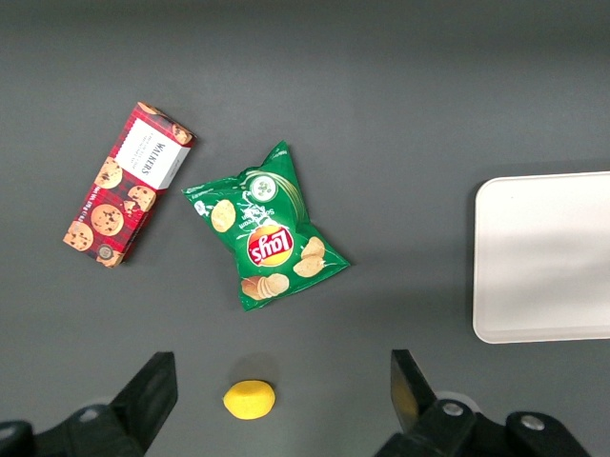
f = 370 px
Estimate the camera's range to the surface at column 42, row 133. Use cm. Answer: Maybe 51.9cm.
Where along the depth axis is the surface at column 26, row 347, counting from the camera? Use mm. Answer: Looks like 579mm.
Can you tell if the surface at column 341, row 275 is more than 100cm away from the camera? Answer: no
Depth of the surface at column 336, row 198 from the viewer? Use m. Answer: Roughly 0.539m.
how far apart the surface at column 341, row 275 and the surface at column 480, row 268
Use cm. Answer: 21.0cm
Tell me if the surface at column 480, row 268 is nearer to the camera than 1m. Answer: yes
